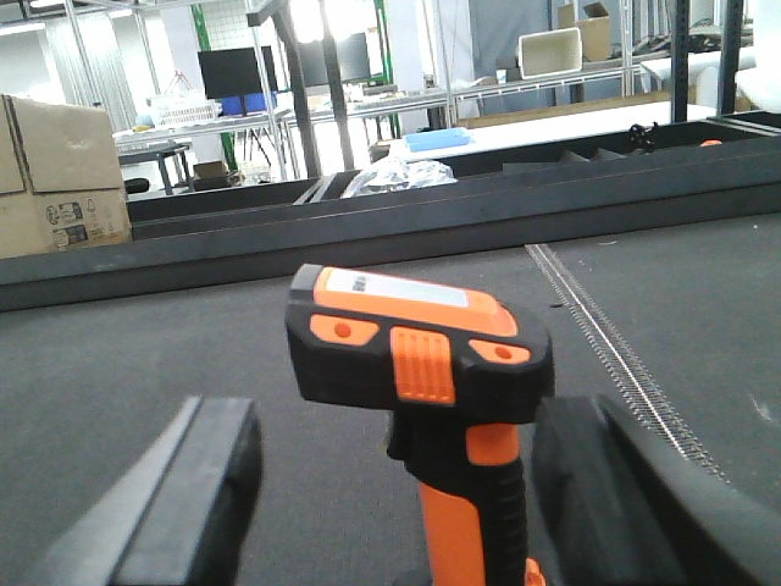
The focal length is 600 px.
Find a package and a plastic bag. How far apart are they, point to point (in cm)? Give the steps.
Package: at (61, 177), depth ≈ 92.5 cm
Plastic bag: at (388, 173), depth ≈ 157.9 cm
Difference across the image ≈ 51.1 cm
Depth difference = 157.9 - 92.5 = 65.4 cm
Straight-line distance = sqrt(difference across the image^2 + depth difference^2) = sqrt(51.1^2 + 65.4^2) = 83.0 cm
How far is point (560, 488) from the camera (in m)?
0.10
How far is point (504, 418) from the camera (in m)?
0.22
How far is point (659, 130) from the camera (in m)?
1.69
